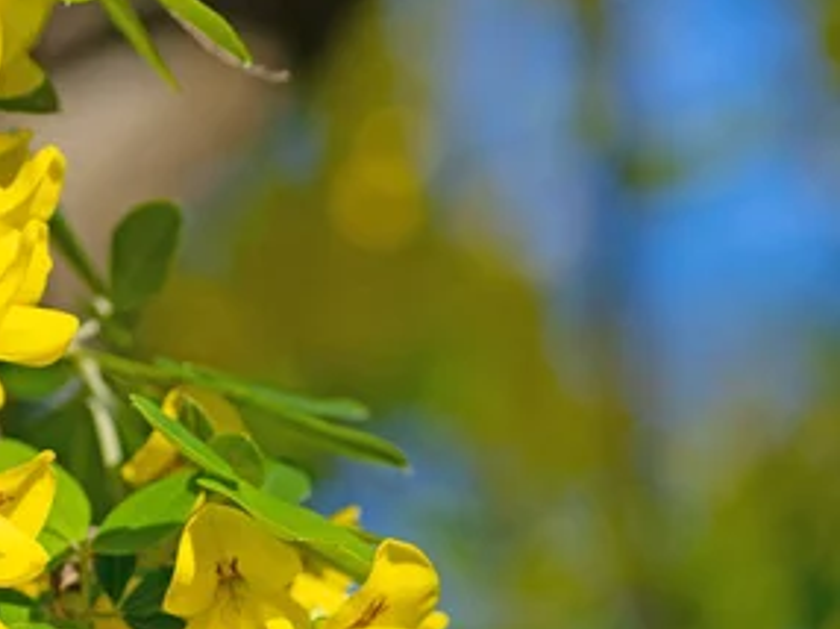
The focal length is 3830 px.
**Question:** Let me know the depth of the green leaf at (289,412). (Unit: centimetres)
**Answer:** about 59.4 cm

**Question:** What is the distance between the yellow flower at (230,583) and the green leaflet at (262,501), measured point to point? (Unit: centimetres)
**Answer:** about 1.2 cm

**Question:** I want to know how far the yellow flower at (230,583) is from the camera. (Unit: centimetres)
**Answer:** about 51.4 cm

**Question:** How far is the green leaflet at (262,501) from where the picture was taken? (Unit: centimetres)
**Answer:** about 51.4 cm

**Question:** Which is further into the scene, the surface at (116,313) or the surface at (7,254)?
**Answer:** the surface at (116,313)

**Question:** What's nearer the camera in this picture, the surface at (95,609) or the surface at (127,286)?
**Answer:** the surface at (95,609)

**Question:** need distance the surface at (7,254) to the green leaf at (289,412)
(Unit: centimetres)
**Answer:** about 9.9 cm

